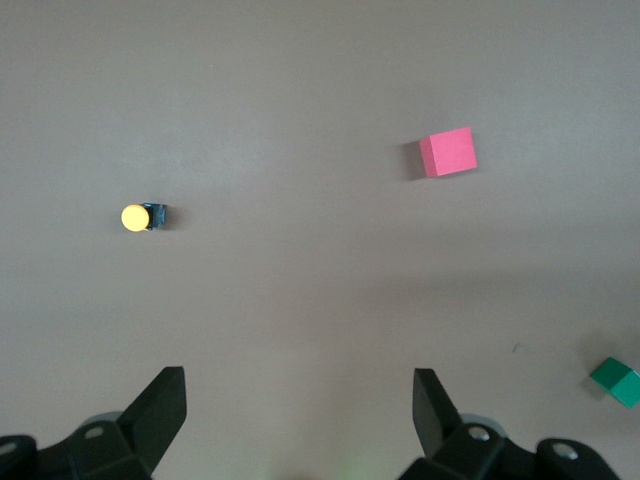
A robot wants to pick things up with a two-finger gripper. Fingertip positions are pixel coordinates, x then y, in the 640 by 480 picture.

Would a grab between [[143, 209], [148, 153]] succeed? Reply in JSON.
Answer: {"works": false, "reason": "finger_hits_object"}

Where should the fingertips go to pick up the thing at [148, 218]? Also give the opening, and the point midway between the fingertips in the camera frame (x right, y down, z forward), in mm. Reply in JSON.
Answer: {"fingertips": [[140, 197], [149, 236]], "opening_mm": 60, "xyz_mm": [-267, -41, 580]}

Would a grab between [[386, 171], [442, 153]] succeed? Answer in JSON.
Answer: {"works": false, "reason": "finger_hits_object"}

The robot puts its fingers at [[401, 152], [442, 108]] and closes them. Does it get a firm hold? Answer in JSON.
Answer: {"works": false, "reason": "slips"}

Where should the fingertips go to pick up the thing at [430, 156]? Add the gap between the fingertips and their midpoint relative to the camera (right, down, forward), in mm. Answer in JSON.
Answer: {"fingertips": [[440, 129], [451, 177]], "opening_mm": 73, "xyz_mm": [186, -137, 585]}

